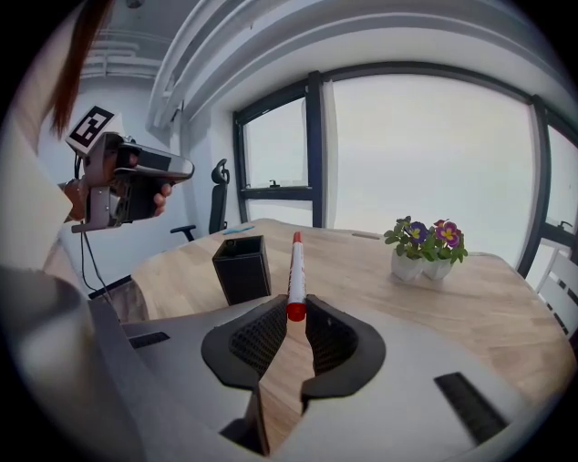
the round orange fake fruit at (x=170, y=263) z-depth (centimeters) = No round orange fake fruit in this image.
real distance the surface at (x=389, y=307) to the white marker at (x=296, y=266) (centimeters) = 23.1
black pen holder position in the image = (x=242, y=268)
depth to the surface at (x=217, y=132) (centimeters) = 108.0
